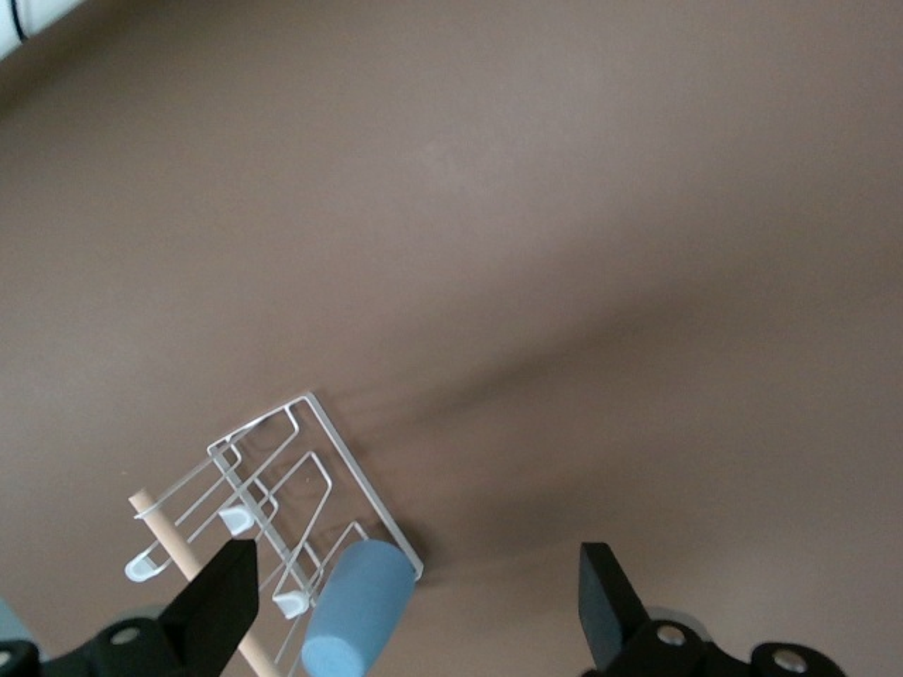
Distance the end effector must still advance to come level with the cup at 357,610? 25.9 cm
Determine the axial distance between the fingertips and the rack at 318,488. 38.7 cm
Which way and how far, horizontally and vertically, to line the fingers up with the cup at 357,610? left 6.9 cm; down 17.5 cm
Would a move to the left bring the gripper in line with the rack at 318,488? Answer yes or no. yes
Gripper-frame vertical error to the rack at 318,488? down 12.0 cm
